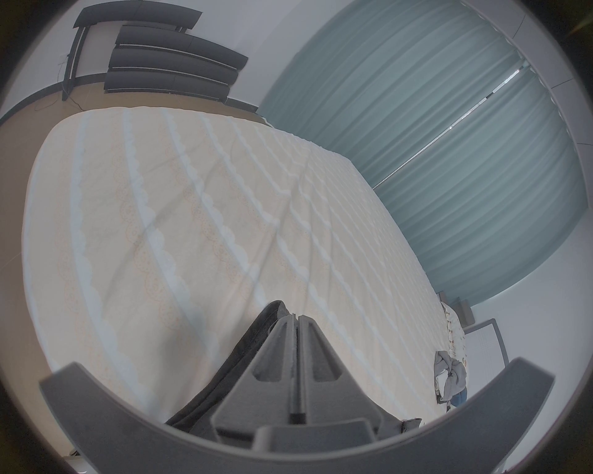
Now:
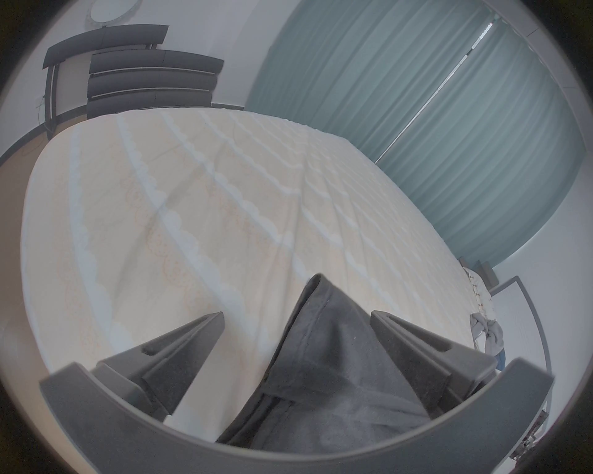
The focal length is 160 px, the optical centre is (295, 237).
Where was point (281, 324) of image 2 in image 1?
[232, 342]
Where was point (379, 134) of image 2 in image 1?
[383, 159]
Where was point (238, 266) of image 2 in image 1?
[206, 289]
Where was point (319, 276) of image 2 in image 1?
[278, 302]
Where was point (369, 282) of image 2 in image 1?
[326, 315]
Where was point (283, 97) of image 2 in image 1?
[298, 105]
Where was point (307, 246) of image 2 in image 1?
[272, 276]
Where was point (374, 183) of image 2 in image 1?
[365, 211]
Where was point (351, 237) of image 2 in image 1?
[320, 270]
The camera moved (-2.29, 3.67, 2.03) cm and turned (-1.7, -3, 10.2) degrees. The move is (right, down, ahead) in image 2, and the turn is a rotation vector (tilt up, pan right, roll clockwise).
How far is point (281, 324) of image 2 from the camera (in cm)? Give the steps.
Same point in image 1: (232, 342)
Lens distortion: too large to triangulate
Depth ≈ 11.3 cm
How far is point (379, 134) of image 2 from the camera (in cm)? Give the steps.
Same point in image 1: (383, 159)
Lens distortion: too large to triangulate
Depth ≈ 114.6 cm
